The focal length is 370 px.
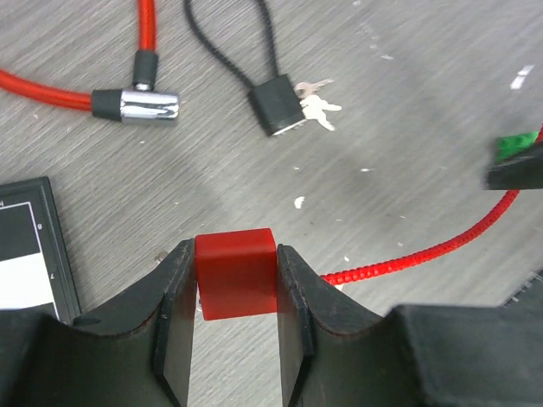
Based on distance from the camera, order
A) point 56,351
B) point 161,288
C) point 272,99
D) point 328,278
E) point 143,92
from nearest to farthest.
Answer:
point 56,351, point 161,288, point 328,278, point 143,92, point 272,99

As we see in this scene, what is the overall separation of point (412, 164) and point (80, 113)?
0.885 feet

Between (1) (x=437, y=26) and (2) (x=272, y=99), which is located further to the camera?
(1) (x=437, y=26)

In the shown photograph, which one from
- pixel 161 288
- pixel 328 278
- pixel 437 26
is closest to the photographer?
pixel 161 288

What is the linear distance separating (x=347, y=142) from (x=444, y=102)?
96 mm

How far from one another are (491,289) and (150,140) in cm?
32.4

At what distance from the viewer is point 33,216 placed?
0.797 ft

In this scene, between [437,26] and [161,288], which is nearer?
[161,288]

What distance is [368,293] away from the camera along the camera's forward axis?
1.060ft

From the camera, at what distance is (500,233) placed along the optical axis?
1.147 ft

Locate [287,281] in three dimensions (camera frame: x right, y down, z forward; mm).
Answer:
(4, 21, 103)

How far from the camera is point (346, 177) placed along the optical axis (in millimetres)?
315

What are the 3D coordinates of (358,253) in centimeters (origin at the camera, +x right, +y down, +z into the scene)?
(7.2, 4.2, 32.0)

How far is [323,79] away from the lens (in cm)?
30.7

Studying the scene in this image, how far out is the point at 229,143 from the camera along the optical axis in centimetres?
29.2

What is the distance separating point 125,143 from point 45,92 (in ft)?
0.207

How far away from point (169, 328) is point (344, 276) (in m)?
0.099

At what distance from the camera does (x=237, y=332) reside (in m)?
0.298

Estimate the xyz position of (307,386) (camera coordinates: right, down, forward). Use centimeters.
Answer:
(0.7, 3.6, 7.3)

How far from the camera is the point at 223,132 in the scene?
290 mm

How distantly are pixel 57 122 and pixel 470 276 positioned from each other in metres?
0.366

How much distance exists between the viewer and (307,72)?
0.997ft

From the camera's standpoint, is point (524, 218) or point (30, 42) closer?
point (30, 42)
